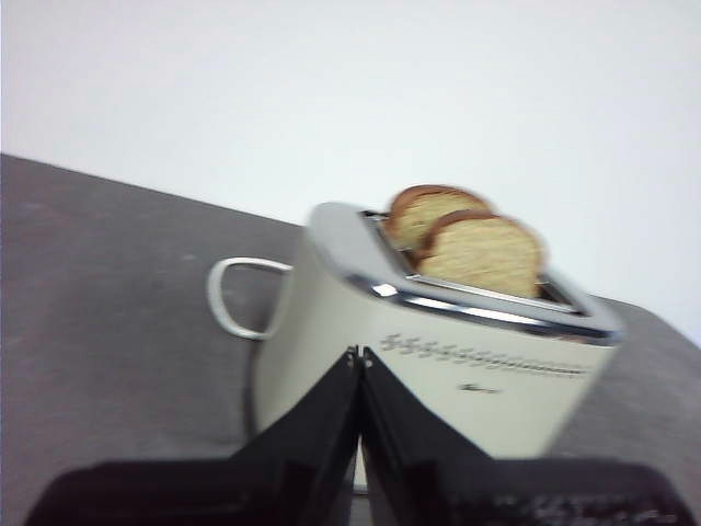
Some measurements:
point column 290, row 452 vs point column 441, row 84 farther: Point column 441, row 84
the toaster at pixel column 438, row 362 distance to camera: 32.2 cm
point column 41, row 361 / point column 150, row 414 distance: 9.9 cm
